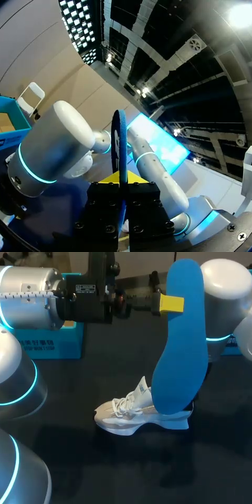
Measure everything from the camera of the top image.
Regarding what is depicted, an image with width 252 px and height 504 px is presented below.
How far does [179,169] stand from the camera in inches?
82.89

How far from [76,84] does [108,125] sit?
1.22 metres

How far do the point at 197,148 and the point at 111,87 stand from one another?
7.88m

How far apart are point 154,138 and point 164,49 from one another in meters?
4.51

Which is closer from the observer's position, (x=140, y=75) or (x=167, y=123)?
(x=140, y=75)

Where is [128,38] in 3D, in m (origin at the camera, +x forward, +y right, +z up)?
(4.638, 0.139, 4.731)

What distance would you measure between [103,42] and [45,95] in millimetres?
6877

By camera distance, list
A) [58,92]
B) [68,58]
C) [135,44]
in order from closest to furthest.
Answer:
[68,58], [58,92], [135,44]

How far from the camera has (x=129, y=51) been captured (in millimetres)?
5618

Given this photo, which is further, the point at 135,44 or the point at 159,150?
the point at 135,44

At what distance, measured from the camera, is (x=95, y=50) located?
688.1 cm

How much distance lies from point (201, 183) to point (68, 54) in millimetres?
4107

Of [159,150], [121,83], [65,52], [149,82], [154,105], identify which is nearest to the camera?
[159,150]

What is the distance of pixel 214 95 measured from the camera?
3.67m

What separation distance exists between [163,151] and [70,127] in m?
1.52

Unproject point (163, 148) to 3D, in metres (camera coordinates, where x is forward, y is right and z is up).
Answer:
(1.499, 0.535, -0.316)

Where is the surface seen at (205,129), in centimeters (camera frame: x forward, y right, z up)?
(547.5, 481.3, -17.6)

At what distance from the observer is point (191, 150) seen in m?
7.50

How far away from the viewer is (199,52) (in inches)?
112.67

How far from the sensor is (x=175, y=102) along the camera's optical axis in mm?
6291

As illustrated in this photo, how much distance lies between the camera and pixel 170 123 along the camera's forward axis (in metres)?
8.14

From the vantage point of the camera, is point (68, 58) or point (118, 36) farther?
point (118, 36)

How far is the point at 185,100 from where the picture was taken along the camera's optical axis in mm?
5528
